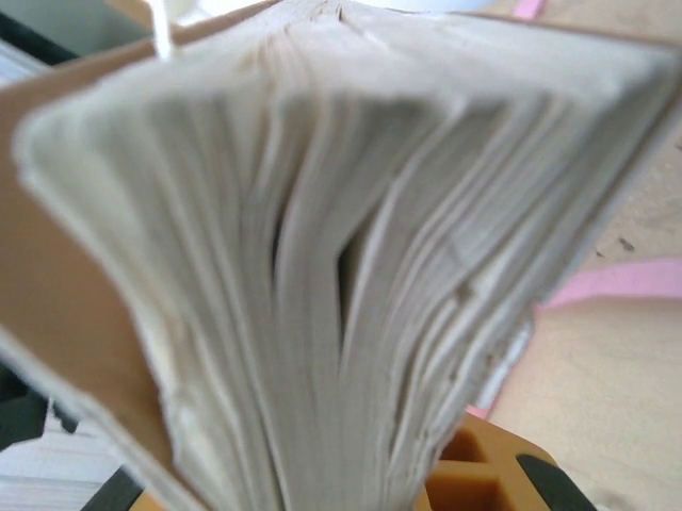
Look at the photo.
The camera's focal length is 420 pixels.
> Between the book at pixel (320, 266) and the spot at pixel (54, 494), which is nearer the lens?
The book at pixel (320, 266) is in front.
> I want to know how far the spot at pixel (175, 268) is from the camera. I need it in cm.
Its depth is about 5.2 cm.
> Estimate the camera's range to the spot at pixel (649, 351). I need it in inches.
Roughly 9.2 in.
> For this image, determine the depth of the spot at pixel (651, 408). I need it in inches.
Looks like 8.8 in.
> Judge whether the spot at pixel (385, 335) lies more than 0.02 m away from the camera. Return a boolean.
true
